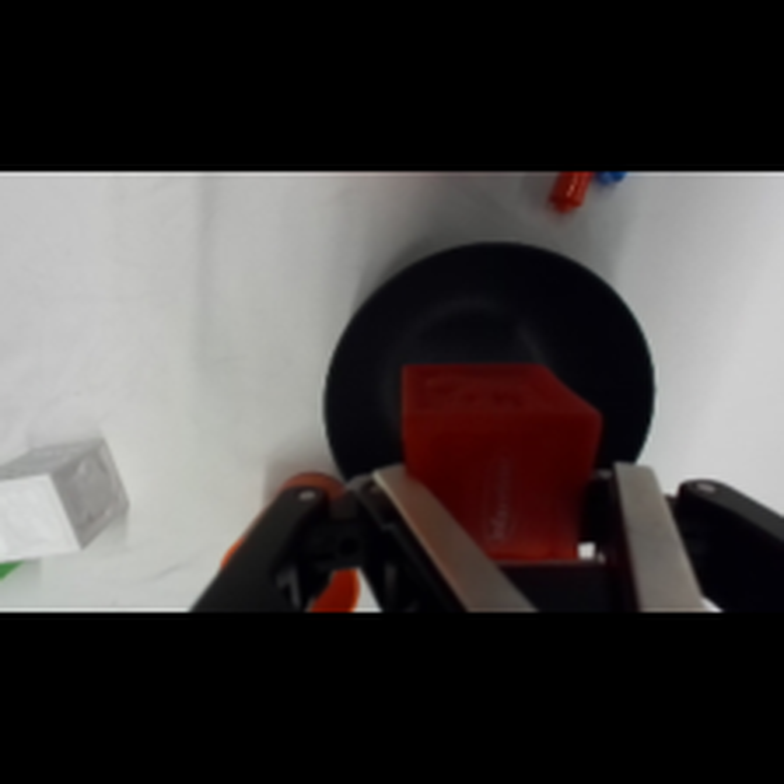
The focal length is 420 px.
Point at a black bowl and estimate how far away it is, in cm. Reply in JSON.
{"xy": [358, 376], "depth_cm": 25.2}
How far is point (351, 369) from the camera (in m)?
0.24
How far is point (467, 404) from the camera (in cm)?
12.1
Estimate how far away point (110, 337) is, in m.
0.28
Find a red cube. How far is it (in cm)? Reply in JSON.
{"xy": [495, 460], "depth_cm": 11.5}
